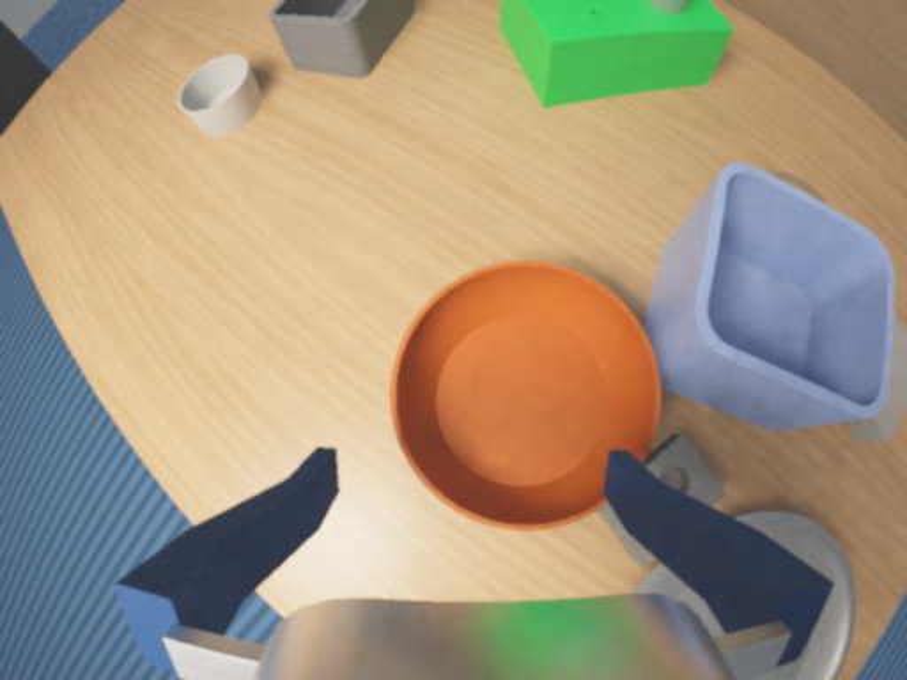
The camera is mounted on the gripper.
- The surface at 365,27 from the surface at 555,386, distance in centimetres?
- 28 centimetres
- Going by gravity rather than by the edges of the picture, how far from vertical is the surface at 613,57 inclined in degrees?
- 0 degrees
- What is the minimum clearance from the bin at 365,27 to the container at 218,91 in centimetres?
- 3 centimetres
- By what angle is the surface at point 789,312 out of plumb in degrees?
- 90 degrees
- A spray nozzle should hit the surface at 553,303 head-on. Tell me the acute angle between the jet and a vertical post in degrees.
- 57 degrees
